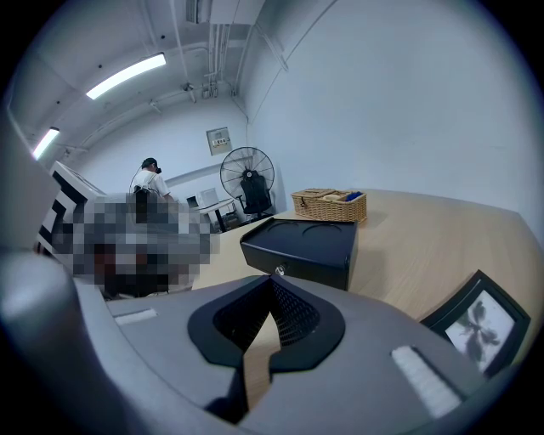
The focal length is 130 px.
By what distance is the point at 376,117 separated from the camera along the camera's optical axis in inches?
19.41

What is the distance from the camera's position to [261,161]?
2106 millimetres

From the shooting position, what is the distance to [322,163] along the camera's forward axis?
3.443 ft

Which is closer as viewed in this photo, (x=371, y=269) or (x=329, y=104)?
(x=371, y=269)

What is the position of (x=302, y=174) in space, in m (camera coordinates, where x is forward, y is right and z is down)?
(1.388, 0.326, -0.441)

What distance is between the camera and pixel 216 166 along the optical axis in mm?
2447

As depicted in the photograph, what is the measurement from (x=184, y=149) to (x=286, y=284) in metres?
3.058

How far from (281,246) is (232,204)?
257.7 cm

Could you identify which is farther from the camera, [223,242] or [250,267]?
[223,242]

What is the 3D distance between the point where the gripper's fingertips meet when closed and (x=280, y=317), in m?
0.039

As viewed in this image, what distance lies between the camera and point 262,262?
27.4 cm

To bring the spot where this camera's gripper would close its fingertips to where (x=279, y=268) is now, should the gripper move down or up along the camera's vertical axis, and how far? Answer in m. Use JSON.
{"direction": "down", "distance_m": 0.052}

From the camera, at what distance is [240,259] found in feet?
1.168

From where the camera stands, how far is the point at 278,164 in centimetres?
183.9

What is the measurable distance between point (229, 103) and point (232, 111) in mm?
220

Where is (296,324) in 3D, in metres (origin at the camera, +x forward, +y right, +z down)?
(0.072, 0.016, 0.077)

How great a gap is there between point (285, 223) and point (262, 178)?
6.320ft

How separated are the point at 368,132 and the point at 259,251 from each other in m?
0.880

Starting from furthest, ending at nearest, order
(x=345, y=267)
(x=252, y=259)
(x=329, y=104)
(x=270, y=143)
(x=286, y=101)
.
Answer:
(x=270, y=143) > (x=286, y=101) > (x=329, y=104) > (x=252, y=259) > (x=345, y=267)

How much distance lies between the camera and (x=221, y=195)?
261.8 cm

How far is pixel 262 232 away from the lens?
336 mm

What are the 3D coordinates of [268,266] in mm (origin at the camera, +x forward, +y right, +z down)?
(265, -11, 114)

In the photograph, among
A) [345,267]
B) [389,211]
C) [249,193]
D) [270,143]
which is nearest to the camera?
[345,267]

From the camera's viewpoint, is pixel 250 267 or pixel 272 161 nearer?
pixel 250 267

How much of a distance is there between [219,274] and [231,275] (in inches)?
1.57

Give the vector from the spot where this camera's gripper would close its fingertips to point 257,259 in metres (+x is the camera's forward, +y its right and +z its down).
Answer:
(0.173, -0.027, 0.051)

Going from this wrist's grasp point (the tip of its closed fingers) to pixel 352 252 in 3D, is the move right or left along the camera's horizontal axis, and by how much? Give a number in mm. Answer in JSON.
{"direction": "right", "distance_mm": 132}
